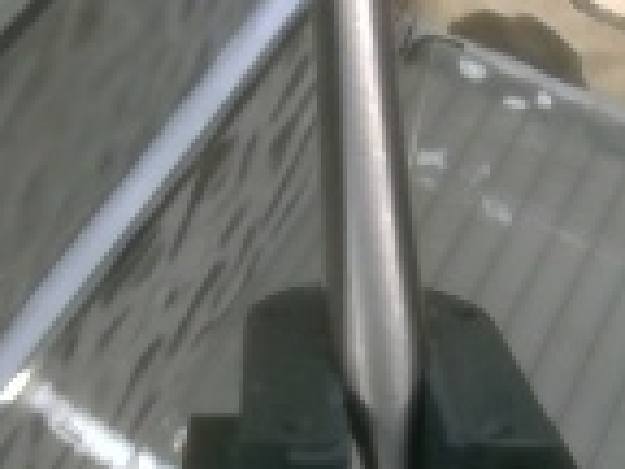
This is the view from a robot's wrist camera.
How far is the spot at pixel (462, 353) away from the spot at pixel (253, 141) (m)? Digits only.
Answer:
0.102
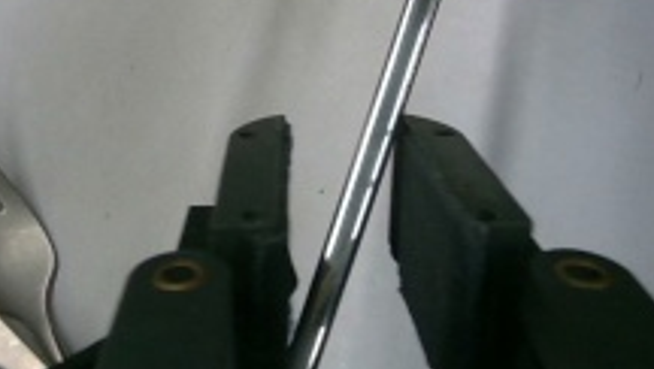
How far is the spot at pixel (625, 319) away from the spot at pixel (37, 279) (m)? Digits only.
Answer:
0.139
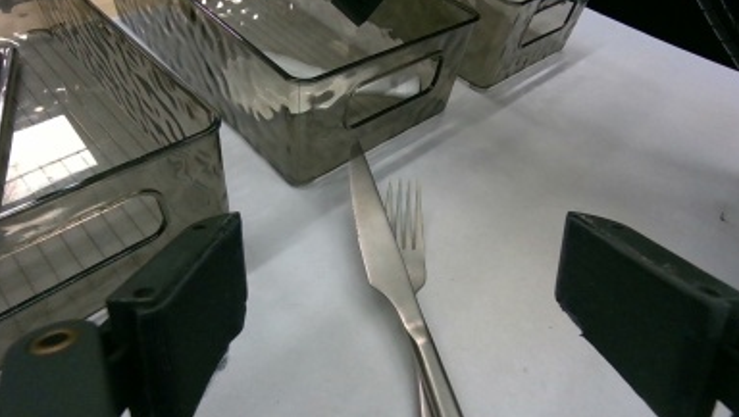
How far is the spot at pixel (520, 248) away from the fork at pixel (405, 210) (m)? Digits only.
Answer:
0.072
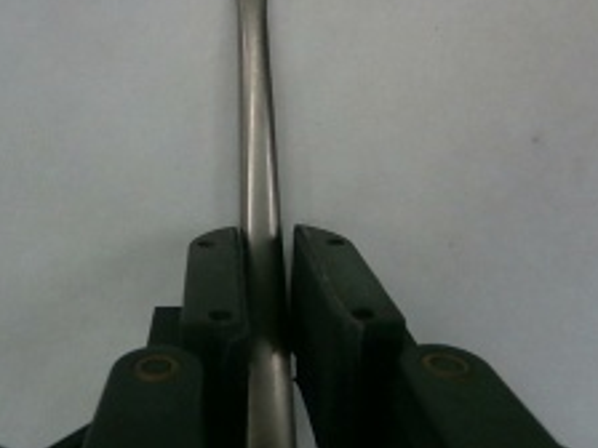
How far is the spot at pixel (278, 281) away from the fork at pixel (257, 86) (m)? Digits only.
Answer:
0.038
